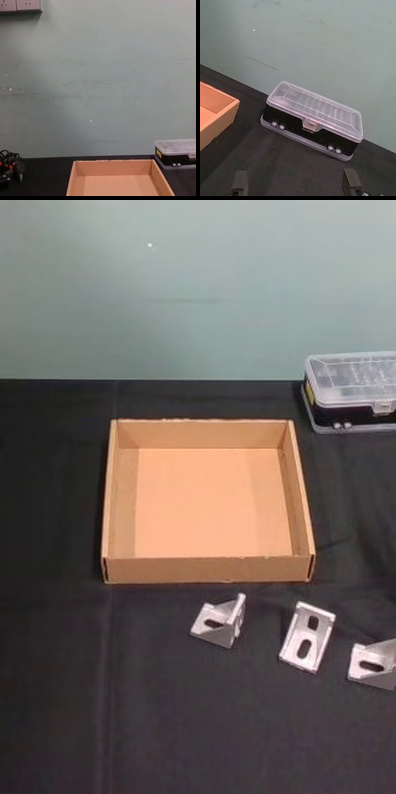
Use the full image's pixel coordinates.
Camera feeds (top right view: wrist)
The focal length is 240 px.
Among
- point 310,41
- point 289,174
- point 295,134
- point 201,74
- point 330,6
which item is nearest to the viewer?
point 289,174

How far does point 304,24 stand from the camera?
668 millimetres

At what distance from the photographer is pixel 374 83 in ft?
2.22

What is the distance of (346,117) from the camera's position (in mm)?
398

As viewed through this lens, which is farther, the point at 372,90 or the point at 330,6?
the point at 372,90

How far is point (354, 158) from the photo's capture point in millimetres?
391

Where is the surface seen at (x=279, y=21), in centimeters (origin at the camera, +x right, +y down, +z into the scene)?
(-5.4, -22.1, 68.4)

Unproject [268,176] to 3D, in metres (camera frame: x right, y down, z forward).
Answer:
(-0.037, 0.097, 0.291)

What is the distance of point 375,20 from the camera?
0.62 metres

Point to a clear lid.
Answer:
(313, 119)

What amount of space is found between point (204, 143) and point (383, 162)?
0.29m

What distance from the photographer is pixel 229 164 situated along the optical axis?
285 millimetres

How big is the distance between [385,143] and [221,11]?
64.6 cm

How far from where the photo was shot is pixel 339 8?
2.063ft

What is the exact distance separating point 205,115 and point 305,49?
420mm

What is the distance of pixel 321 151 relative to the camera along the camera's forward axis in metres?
0.37

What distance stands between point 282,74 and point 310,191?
19.28 inches

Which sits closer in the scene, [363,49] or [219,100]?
[219,100]
